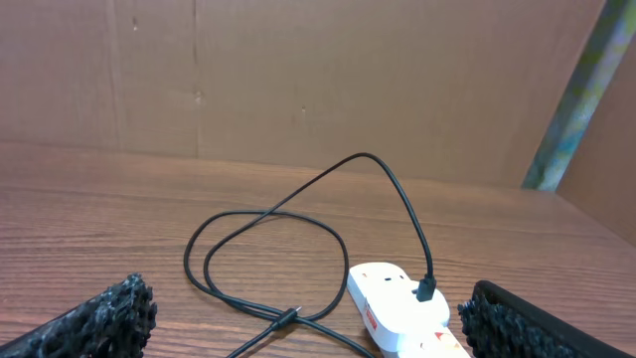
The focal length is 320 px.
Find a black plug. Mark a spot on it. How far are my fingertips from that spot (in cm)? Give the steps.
Where the fingertips would meet: at (314, 296), depth ≈ 9.5 cm
Black plug: at (427, 283), depth ≈ 26.6 cm
Forward = object depth - fingertip depth = 26.6 - 9.5 = 17.1 cm
Right of the fingertips ≈ 9.3 cm
Down from the fingertips ≈ 5.3 cm
Total distance = √(forward² + right² + down²) = √(17.1² + 9.3² + 5.3²) = 20.2 cm
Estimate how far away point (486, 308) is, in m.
0.087
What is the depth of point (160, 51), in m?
0.546
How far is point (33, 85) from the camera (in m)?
0.563
